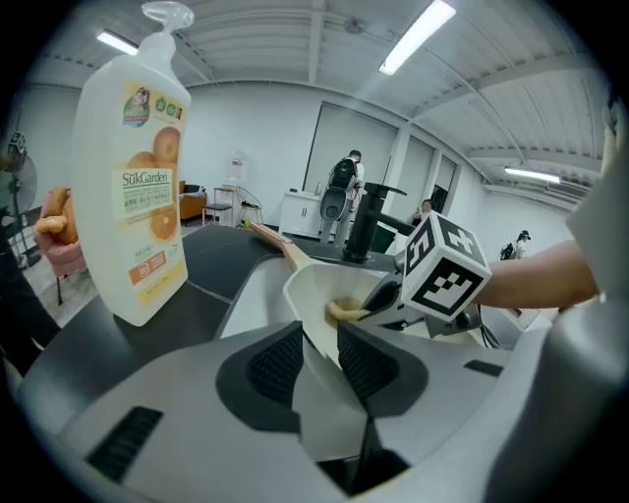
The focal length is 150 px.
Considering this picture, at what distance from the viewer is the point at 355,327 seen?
9.6 centimetres

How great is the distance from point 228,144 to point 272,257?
116.80 inches

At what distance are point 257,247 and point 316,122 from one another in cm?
284.1

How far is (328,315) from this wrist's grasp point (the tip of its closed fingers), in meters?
0.173

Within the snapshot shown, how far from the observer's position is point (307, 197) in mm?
2183

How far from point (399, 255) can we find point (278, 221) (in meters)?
2.653

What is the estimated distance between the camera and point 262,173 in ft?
7.639

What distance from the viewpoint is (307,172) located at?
2.552m

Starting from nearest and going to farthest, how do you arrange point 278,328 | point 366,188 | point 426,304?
1. point 278,328
2. point 426,304
3. point 366,188

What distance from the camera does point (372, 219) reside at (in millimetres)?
322

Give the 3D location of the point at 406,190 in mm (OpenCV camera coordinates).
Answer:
(1897, -1256, 2757)

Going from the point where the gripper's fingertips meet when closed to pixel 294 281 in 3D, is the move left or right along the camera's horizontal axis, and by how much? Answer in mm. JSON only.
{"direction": "left", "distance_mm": 38}

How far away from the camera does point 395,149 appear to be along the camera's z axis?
2386 millimetres

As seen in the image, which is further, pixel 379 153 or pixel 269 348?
pixel 379 153

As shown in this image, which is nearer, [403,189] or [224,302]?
[224,302]

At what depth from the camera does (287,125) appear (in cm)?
207.9

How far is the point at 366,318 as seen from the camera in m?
0.212

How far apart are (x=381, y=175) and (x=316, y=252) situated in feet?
10.122

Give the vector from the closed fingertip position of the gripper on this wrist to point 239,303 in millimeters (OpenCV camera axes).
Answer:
(-107, 16, 61)

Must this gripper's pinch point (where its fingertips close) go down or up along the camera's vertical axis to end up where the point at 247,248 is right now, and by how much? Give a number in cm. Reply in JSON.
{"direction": "up", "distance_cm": 5.5}

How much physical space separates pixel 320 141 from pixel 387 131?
4.574 feet

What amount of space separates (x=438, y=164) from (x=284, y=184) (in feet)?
10.742

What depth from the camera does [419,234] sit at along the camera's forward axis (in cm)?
14.8

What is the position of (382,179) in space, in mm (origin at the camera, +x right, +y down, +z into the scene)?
(1337, -1423, 2716)

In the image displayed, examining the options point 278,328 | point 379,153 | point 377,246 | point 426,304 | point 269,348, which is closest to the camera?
point 269,348

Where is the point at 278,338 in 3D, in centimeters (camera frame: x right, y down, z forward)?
(-2.3, 5.3, 7.9)
